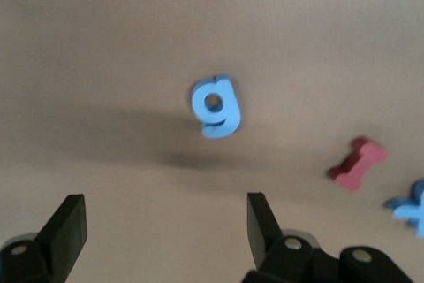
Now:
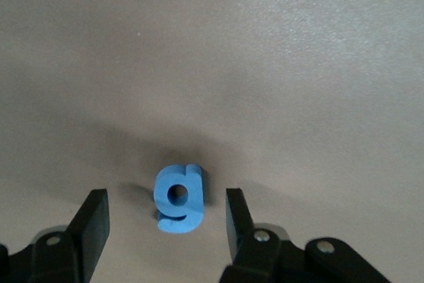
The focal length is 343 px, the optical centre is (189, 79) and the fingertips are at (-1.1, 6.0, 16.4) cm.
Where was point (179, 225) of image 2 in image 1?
[221, 129]
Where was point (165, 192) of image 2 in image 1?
[202, 102]
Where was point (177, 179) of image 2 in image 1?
[210, 88]
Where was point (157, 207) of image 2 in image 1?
[198, 117]
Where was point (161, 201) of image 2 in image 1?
[200, 111]
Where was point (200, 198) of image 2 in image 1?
[234, 100]
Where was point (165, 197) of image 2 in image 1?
[203, 107]
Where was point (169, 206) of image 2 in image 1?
[208, 114]
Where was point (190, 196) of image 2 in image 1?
[225, 101]
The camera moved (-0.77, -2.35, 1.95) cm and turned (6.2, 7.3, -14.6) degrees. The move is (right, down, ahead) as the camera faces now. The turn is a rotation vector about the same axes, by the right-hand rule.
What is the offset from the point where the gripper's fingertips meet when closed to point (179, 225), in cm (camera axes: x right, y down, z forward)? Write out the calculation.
Same point in image 1: (221, 129)
Lens distortion: small
Corrected for the turn = (221, 129) rotated by (-6.2, -7.3, 14.6) degrees = (159, 168)
Shift in y = 168 - 225 = -57 px
Pixels from centre = 168 - 79 = 89 px
Depth = (focal length * move down - pixels from centre * move ahead) / shift = (343 * (-2.35) - 89 * 1.95) / (-57) = (-806.05 - 173.55) / (-57) = -979.6 / (-57) = 17.2 cm
Right of the camera = (x - centre x) * depth / focal length = (179 - 189) * 17.2 / 343 = -0.5 cm
Down from the camera = (y - centre y) * depth / focal length = (225 - 79) * 17.2 / 343 = 7.3 cm
Offset = (right, down, depth) - fingertips = (-0.5, 7.3, 17.2) - (-1.1, 6.0, 16.4) = (0.6, 1.3, 0.8) cm
Between the fingers? maybe
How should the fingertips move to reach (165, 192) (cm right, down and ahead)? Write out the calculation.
Same point in image 1: (202, 102)
Lens distortion: small
Corrected for the turn = (202, 102) rotated by (-6.2, -7.3, 14.6) degrees = (147, 137)
Shift in y = 137 - 192 = -55 px
Pixels from centre = 137 - 79 = 58 px
Depth = (focal length * move down - pixels from centre * move ahead) / shift = (343 * (-2.35) - 58 * 1.95) / (-55) = (-806.05 - 113.1) / (-55) = -919.15 / (-55) = 16.7 cm
Right of the camera = (x - centre x) * depth / focal length = (165 - 189) * 16.7 / 343 = -1.2 cm
Down from the camera = (y - centre y) * depth / focal length = (192 - 79) * 16.7 / 343 = 5.5 cm
Offset = (right, down, depth) - fingertips = (-1.2, 5.5, 16.7) - (-1.1, 6.0, 16.4) = (-0.1, -0.5, 0.3) cm
Between the fingers? yes
